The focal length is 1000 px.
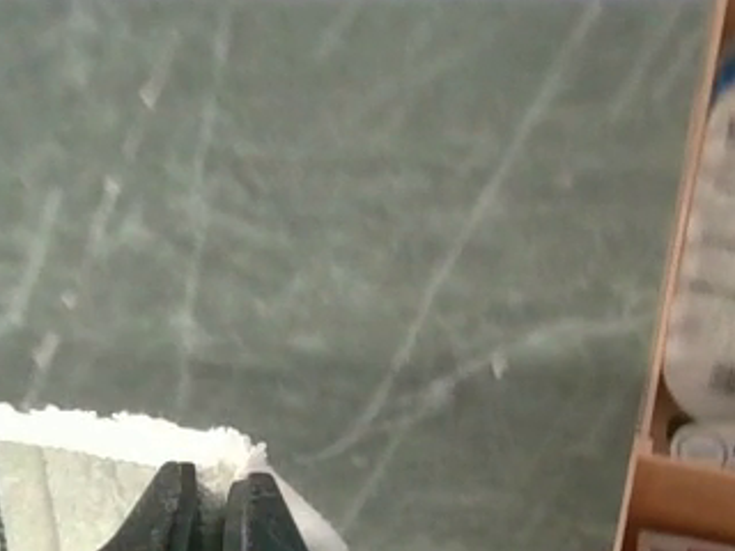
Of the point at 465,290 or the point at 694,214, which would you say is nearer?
the point at 694,214

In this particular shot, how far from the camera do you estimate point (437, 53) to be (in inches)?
25.11

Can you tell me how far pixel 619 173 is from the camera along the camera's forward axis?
0.571 meters

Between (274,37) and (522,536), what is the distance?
0.367m

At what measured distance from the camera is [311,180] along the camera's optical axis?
604 millimetres

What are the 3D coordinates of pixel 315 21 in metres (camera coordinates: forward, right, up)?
(0.671, -0.036, 0.165)

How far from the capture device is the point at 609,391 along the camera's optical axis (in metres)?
0.504

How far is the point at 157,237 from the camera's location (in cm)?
60.2

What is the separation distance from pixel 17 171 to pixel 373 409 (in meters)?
0.304

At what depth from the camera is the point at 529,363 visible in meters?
0.519

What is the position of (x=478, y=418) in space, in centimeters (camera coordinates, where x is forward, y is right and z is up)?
(50.8, 5.5, -7.3)

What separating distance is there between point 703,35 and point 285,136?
0.249 metres

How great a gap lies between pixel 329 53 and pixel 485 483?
0.305 meters

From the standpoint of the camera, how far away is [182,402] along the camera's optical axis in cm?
54.0

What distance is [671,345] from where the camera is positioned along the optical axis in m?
0.471

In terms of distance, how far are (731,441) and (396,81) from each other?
30.1 cm

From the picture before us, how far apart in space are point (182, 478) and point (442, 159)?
48.0 cm

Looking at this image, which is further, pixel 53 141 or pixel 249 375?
pixel 53 141

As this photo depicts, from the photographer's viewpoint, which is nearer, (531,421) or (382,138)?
(531,421)

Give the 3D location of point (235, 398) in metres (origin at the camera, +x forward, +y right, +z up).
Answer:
(0.537, -0.073, -0.067)

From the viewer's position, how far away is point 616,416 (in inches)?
19.56

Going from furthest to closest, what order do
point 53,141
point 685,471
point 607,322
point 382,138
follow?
1. point 53,141
2. point 382,138
3. point 607,322
4. point 685,471

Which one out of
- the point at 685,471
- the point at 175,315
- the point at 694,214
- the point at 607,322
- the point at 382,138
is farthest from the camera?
the point at 382,138
